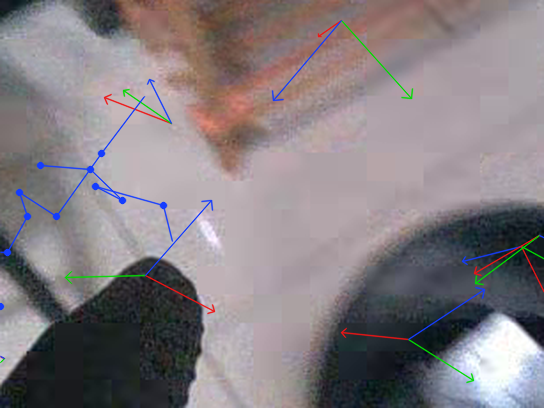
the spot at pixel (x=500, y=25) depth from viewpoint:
78.6 centimetres.
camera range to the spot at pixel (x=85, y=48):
84.1 centimetres.
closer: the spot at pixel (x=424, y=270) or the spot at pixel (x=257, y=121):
The spot at pixel (x=424, y=270).
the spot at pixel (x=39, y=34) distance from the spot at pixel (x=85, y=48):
6.0 centimetres.
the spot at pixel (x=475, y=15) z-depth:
79.5 centimetres.
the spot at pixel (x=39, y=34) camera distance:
85.9 centimetres.
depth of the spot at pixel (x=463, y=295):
53.0 centimetres.
